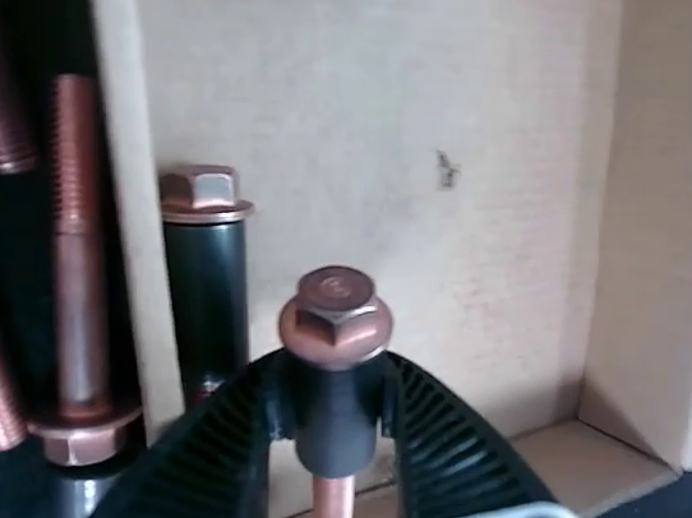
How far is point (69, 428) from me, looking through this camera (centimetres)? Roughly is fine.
12

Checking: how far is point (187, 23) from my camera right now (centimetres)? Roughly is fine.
13

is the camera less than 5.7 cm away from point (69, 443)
no

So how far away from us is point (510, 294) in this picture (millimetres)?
212

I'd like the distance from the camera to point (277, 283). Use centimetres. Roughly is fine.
16

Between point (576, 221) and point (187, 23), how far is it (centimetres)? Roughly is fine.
16

